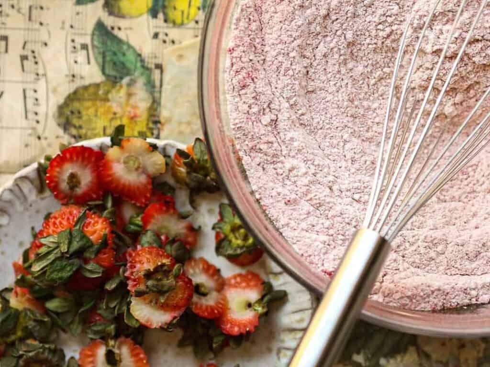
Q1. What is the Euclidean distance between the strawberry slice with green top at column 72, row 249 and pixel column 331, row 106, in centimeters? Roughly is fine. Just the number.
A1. 14

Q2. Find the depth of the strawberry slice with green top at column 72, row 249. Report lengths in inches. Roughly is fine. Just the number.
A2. 19

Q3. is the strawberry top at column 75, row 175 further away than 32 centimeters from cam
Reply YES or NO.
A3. YES.

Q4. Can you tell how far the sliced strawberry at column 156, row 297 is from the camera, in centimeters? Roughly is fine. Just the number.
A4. 48

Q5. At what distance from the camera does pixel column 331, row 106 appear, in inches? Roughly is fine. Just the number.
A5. 18

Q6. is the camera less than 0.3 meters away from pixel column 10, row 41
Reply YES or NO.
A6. NO.

